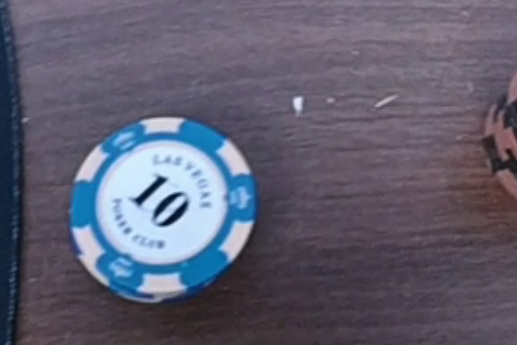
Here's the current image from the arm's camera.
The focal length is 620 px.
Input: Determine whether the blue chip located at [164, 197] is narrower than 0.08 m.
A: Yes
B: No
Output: A
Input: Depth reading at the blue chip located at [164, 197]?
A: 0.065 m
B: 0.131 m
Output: B
